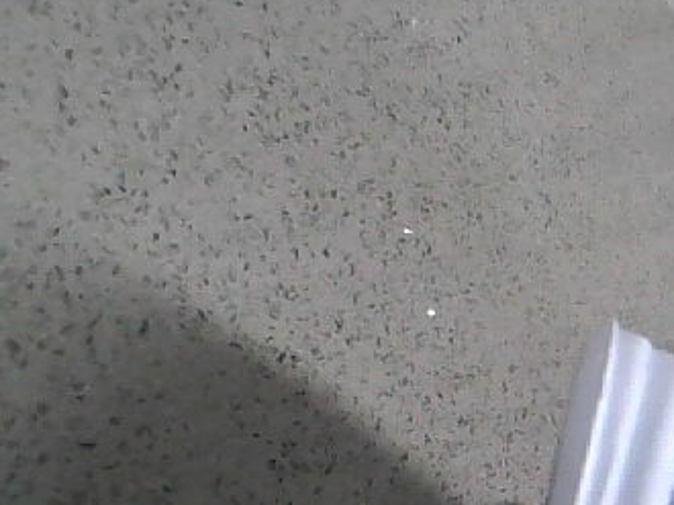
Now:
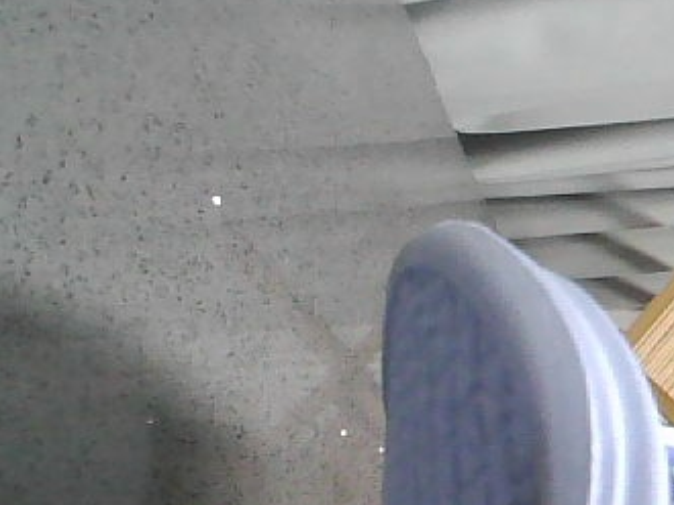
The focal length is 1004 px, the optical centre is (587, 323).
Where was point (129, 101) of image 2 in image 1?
[575, 337]
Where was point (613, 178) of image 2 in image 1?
out of view
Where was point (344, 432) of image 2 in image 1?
out of view
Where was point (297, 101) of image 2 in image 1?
out of view
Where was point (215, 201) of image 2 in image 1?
hidden
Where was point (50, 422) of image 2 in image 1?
out of view
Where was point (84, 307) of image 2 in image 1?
out of view
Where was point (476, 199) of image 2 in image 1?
out of view
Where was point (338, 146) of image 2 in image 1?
out of view
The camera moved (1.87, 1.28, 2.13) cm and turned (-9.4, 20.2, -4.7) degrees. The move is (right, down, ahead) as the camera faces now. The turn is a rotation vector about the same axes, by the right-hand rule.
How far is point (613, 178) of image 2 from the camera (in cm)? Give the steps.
Same point in image 1: out of view, so can't triangulate
Estimated depth ≈ 106.4 cm
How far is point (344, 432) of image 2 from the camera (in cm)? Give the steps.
Same point in image 1: out of view, so can't triangulate
Estimated depth ≈ 58.2 cm
